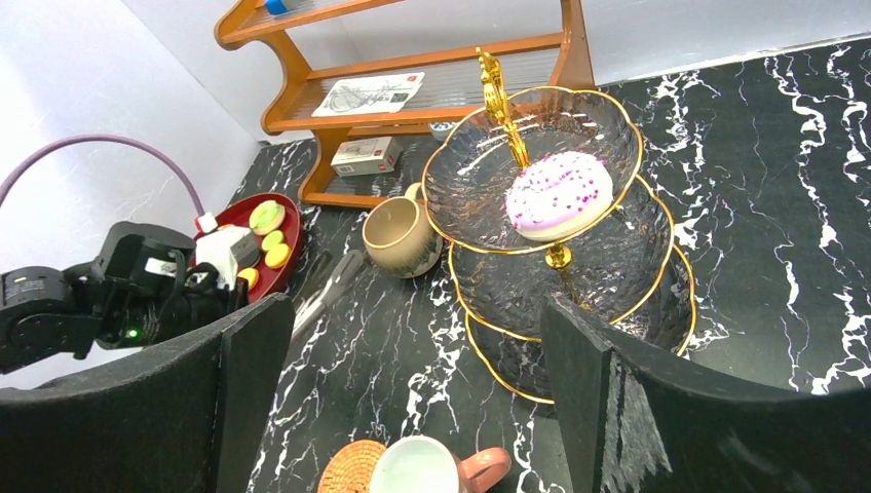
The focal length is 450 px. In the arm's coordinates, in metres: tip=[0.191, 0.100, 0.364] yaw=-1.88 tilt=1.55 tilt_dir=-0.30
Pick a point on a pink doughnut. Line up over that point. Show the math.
Pink doughnut: at (561, 192)
Going straight down, the gripper lands at: (587, 489)
Gap right in the image: about 0.052 m (measured in the arm's xy plane; from this camera angle, the point appears left of the landing spot)
Gap up in the image: about 0.115 m
Image right, in the arm's axes = (cos(yaw), sin(yaw)) = (cos(-1.88), sin(-1.88)) = (-0.304, -0.953)
Image up, in the arm's axes = (-sin(yaw), cos(yaw)) = (0.953, -0.304)
Move = gap right * image right + gap up * image up = 0.052 * (-0.304, -0.953) + 0.115 * (0.953, -0.304) = (0.094, -0.085) m
Goal = tip + move = (0.191, 0.100) + (0.094, -0.085) = (0.285, 0.015) m
Distance to move = sqrt(0.094^2 + (-0.085)^2) = 0.127 m
Already lined up (within 0.02 m)? 0.127 >= 0.02, so no
